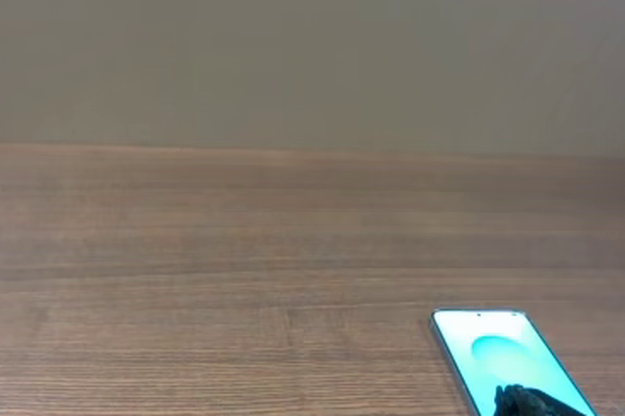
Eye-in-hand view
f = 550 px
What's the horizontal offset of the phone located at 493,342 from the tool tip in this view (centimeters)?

Right by 16.0cm

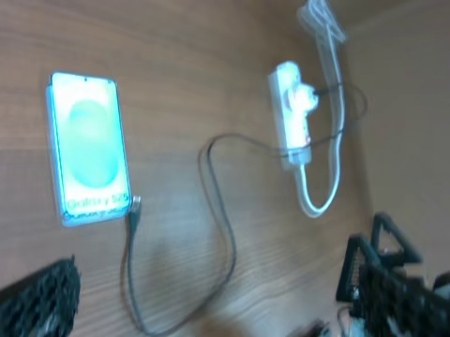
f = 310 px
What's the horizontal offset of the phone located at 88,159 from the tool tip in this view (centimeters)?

Left by 14.1cm

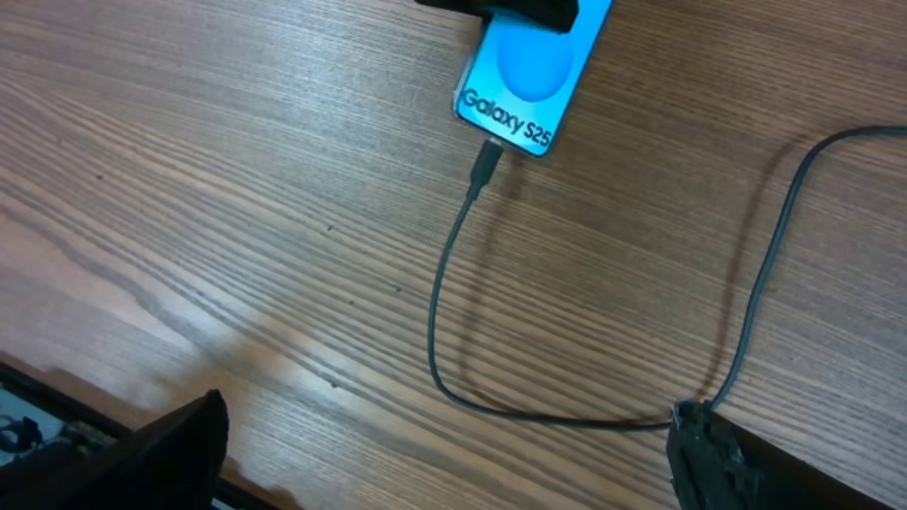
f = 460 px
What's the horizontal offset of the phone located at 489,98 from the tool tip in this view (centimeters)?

Right by 2.2cm

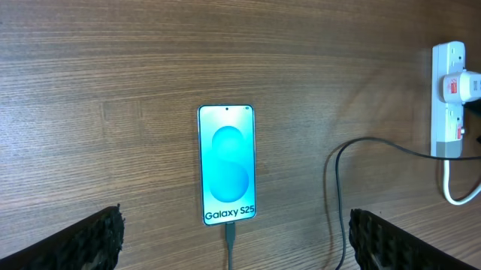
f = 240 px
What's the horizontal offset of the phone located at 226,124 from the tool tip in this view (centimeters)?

Left by 1.7cm

